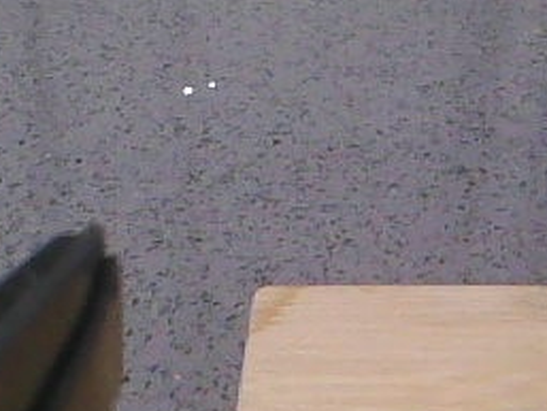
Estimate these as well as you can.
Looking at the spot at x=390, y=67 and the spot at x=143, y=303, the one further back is the spot at x=390, y=67.
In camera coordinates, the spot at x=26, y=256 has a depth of three hundred ninety-three millimetres.
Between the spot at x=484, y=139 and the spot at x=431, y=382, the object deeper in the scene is the spot at x=484, y=139.
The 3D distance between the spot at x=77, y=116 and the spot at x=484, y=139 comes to one hundred seventy-eight millimetres.
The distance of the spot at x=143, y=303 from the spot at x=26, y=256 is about fifty-three millimetres.
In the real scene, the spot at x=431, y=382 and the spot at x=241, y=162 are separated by one hundred fifty millimetres, point to point.
